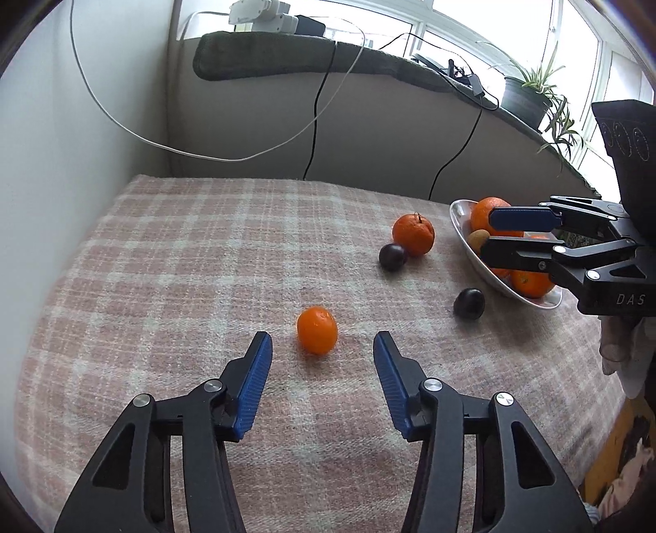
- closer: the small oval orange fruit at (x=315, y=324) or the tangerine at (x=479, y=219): The small oval orange fruit.
